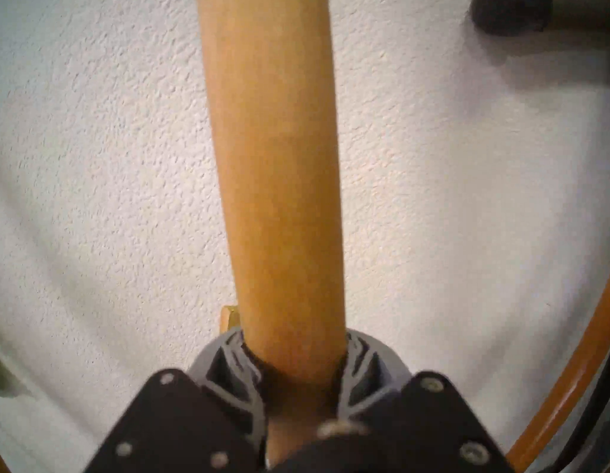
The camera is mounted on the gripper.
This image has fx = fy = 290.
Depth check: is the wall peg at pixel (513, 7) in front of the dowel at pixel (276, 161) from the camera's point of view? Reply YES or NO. NO
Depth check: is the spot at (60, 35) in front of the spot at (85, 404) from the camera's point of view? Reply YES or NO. YES
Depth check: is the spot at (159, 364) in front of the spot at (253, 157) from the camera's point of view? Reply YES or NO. NO
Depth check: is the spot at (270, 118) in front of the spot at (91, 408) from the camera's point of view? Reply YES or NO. YES
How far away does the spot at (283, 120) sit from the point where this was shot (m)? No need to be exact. around 0.07 m
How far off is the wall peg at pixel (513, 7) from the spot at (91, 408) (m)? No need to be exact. around 0.53 m
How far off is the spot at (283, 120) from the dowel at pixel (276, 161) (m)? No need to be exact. around 0.01 m
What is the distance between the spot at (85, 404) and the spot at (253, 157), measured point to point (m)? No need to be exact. around 0.40 m
